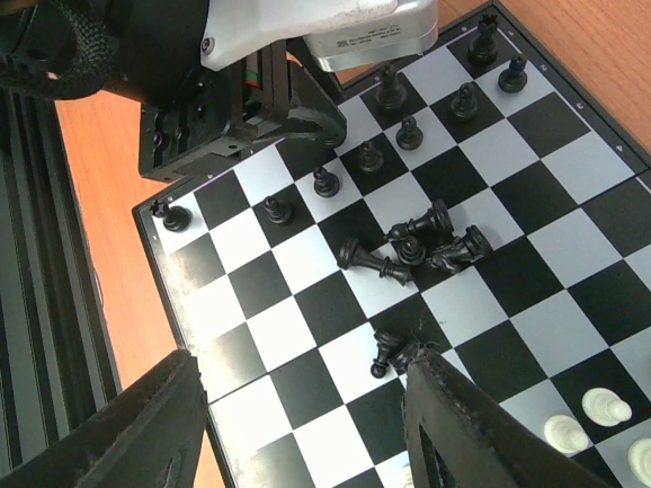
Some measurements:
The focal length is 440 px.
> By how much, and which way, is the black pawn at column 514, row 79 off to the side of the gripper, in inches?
Right 4.7 inches.
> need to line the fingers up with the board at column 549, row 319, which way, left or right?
Right.
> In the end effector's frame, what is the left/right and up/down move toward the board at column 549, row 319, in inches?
Right 4.8 inches; down 2.7 inches.
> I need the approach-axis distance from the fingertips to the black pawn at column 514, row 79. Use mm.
Around 193 millimeters.
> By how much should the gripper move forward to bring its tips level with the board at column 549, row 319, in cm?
Around 10.4 centimeters.
